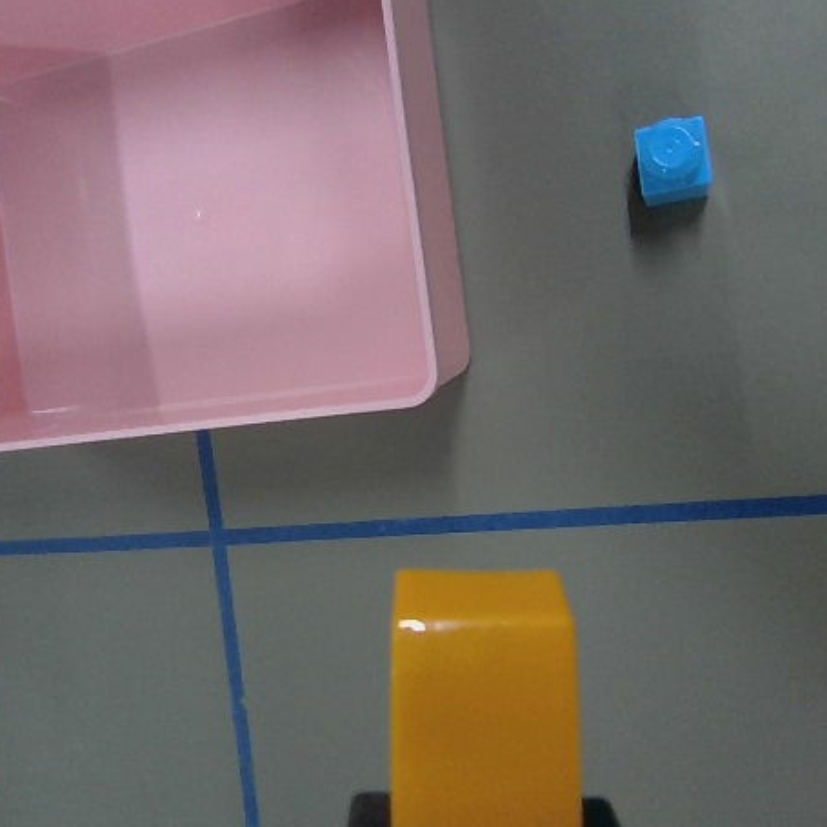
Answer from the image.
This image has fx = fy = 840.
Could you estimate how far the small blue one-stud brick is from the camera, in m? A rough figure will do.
Approx. 0.37m
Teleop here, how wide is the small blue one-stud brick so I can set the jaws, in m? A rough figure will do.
Approx. 0.03m
